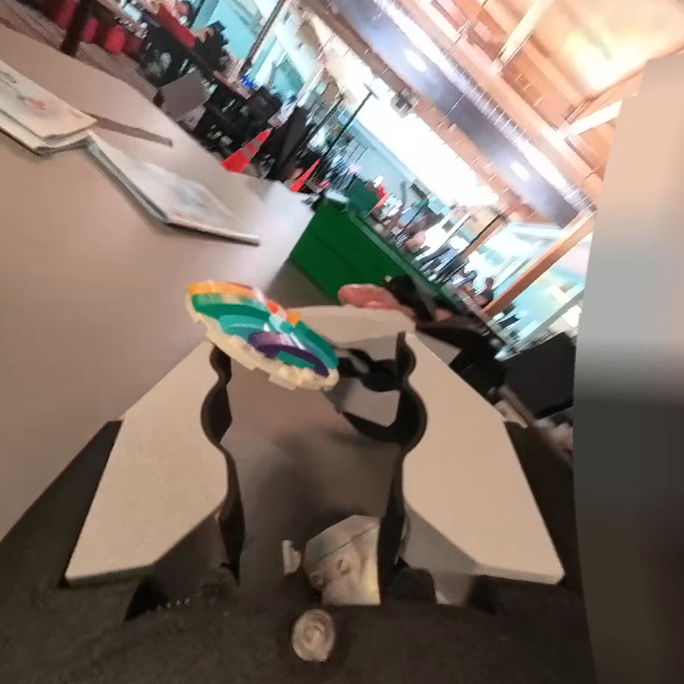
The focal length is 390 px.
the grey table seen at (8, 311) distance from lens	0.6 ft.
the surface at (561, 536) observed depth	0.2 ft.
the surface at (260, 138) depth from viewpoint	11.8 ft.
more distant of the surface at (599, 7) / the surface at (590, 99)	The surface at (590, 99).
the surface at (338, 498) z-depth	0.8 ft.
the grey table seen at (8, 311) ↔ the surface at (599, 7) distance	18.2 ft.
